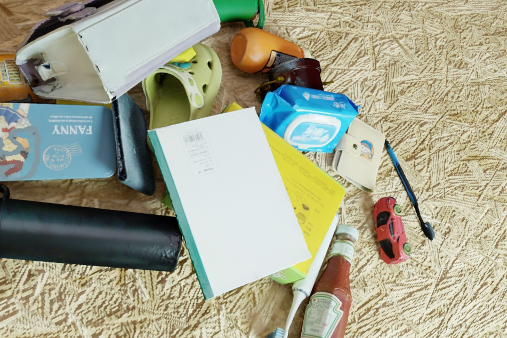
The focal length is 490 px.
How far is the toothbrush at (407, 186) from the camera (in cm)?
83.5
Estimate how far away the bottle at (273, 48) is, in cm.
77.2
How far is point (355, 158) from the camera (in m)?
0.792
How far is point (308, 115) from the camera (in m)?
0.698
